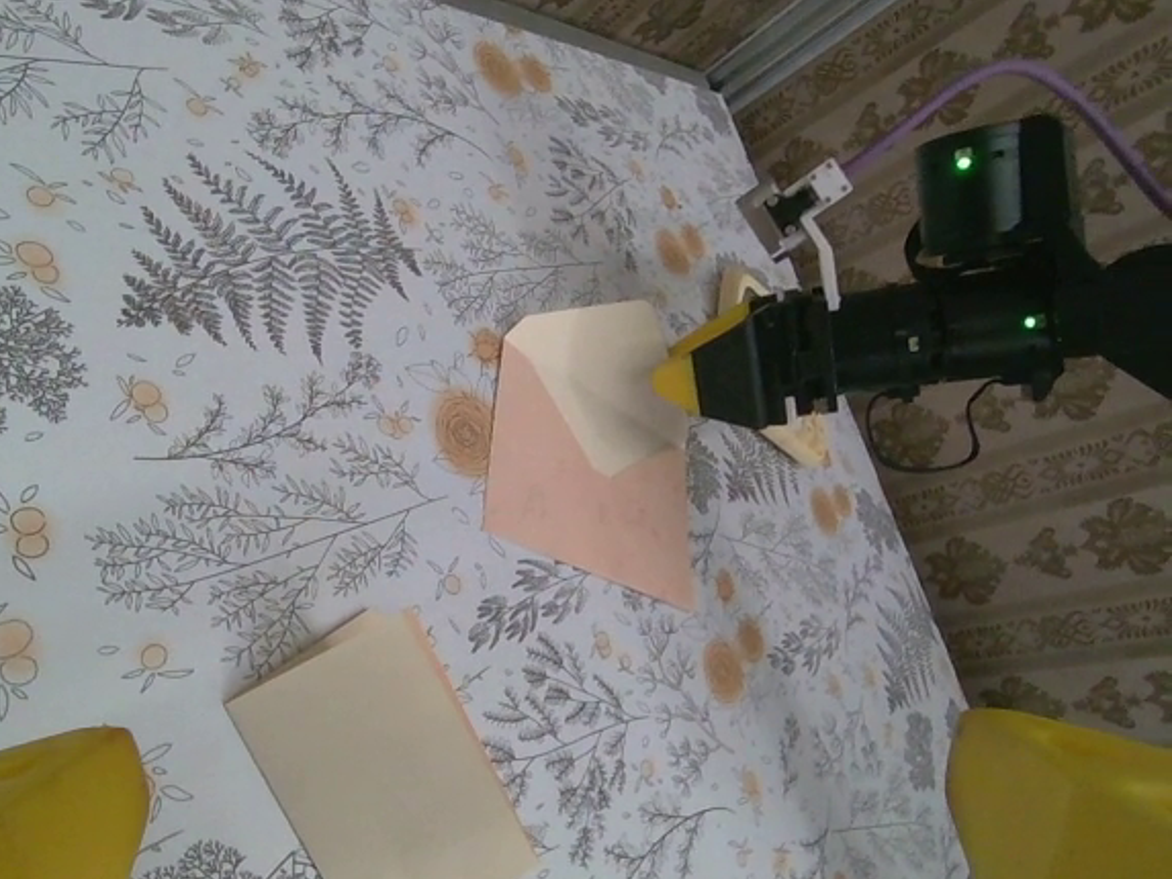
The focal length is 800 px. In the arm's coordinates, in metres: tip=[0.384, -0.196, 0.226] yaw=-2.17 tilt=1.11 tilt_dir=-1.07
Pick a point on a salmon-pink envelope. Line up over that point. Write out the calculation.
Salmon-pink envelope: pixel (588, 446)
Going straight down, the gripper lands at: (62, 827)
Error right in the image ≈ 0.227 m
Error up in the image ≈ 0.206 m
Image right, in the arm's axes = (cos(yaw), sin(yaw)) = (cos(-2.17), sin(-2.17)) = (-0.564, -0.826)
Image up, in the arm's axes = (-sin(yaw), cos(yaw)) = (0.826, -0.564)
Move = error right · image right + error up · image up = 0.227 · (-0.564, -0.826) + 0.206 · (0.826, -0.564) = (0.042, -0.304) m
Target = tip + move = (0.384, -0.196) + (0.042, -0.304) = (0.426, -0.500) m
Distance to move = √(0.042² + (-0.304)²) = 0.307 m
Lined up to begin with (within 0.02 m)? 0.307 ≥ 0.02, so no
